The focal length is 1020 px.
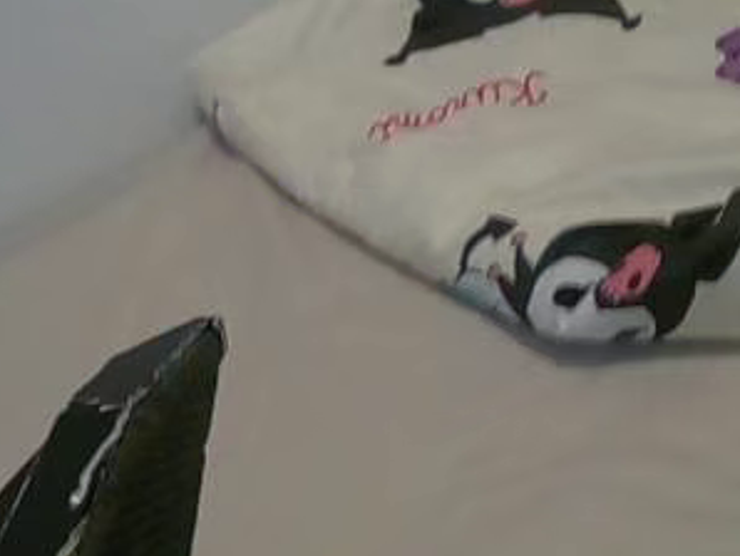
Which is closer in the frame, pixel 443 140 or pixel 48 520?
pixel 48 520

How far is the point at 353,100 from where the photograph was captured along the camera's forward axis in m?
0.846

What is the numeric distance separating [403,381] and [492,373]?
5.8 cm

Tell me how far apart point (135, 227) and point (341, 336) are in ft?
0.813

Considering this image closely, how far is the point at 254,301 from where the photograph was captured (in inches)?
29.80

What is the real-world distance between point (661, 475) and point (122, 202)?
53.2 centimetres

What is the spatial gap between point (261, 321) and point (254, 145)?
192 mm

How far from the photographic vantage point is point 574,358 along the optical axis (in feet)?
2.089

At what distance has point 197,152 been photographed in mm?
931

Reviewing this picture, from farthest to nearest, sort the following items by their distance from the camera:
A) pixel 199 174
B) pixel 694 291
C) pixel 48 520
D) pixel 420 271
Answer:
pixel 199 174
pixel 420 271
pixel 694 291
pixel 48 520

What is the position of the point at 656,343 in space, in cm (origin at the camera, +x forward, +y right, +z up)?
(62.8, 17.8, -4.1)

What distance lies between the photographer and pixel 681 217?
0.608 meters

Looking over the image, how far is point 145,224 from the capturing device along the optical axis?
862 millimetres

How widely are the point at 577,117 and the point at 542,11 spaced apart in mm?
171

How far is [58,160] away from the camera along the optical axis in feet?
2.937

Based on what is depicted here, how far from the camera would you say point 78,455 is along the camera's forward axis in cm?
8.5

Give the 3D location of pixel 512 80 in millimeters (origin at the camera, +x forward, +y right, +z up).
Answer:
(816, 117, 161)

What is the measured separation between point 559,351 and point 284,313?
204mm

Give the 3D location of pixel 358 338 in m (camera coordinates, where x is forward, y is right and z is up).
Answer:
(0.700, -0.006, -0.040)

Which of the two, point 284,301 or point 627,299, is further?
point 284,301

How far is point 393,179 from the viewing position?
0.758 metres

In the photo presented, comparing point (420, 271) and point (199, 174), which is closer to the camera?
point (420, 271)

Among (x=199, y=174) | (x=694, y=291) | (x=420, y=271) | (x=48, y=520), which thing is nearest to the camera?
(x=48, y=520)
